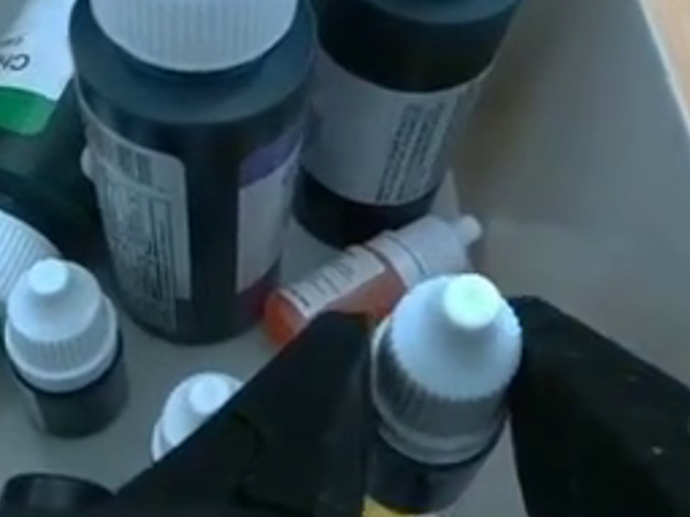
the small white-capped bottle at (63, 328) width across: 17 millimeters
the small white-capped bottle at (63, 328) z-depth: 135 millimeters
